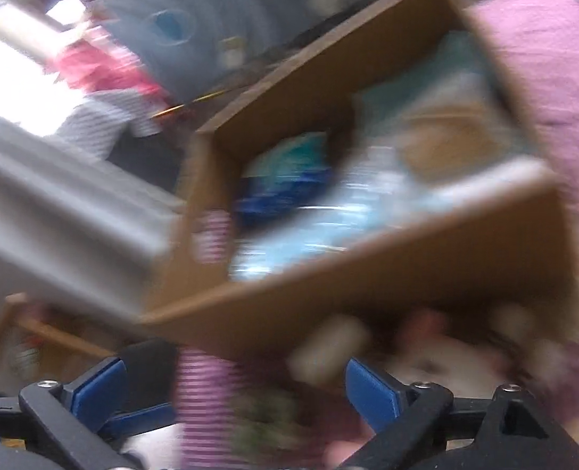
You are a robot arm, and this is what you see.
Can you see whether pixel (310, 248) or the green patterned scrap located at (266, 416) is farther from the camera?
pixel (310, 248)
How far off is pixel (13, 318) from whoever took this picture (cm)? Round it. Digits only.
69
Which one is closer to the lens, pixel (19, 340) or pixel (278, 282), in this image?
pixel (278, 282)
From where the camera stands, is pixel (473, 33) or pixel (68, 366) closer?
pixel (473, 33)
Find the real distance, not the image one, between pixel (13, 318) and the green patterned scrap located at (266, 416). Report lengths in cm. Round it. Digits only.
68
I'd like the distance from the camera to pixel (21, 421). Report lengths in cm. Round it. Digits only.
6
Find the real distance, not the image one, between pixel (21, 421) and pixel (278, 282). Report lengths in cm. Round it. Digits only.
20
